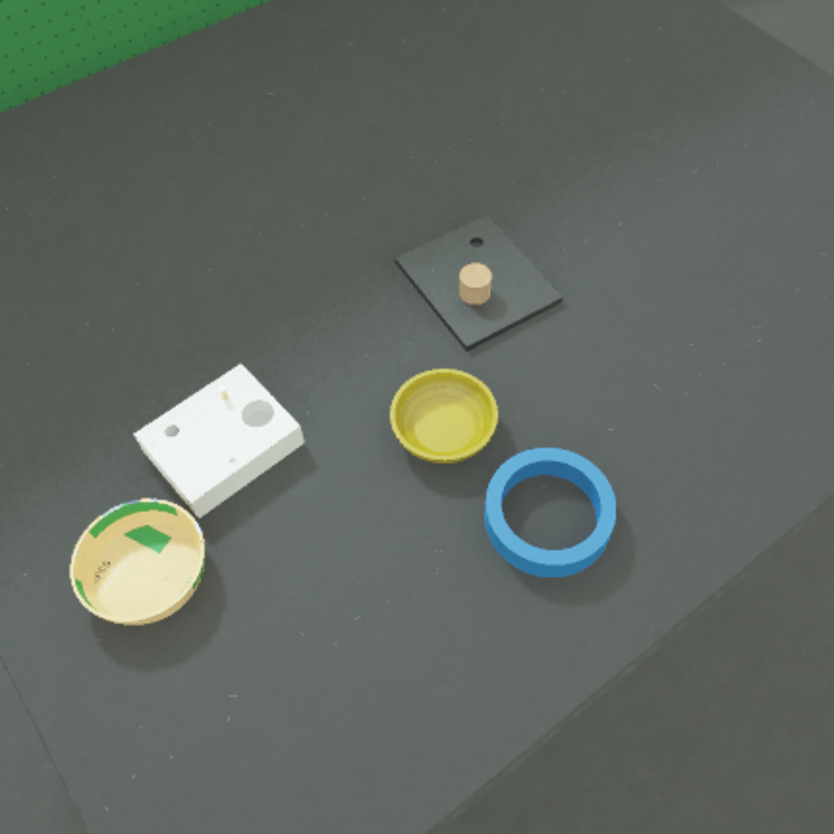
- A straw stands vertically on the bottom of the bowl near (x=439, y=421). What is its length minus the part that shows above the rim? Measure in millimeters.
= 21
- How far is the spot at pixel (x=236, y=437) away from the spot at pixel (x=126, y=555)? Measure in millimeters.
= 120
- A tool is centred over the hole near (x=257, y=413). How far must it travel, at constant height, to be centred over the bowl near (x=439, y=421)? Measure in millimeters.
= 149
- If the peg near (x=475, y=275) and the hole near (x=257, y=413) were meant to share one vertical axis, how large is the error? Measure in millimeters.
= 227
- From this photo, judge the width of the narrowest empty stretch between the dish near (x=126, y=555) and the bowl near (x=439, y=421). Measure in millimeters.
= 165
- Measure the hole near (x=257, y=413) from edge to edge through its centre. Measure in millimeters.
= 26
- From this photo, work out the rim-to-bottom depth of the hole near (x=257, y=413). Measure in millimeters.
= 18
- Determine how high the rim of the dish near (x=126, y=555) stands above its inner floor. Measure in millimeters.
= 25
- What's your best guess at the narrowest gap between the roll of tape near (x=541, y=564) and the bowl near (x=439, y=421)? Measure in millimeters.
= 22
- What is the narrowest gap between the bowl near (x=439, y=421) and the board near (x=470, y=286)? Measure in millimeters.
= 40
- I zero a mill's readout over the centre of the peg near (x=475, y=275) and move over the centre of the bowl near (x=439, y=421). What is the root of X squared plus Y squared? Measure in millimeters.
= 142
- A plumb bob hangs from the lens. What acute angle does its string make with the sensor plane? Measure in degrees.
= 58
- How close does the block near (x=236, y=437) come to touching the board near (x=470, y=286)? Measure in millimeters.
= 163
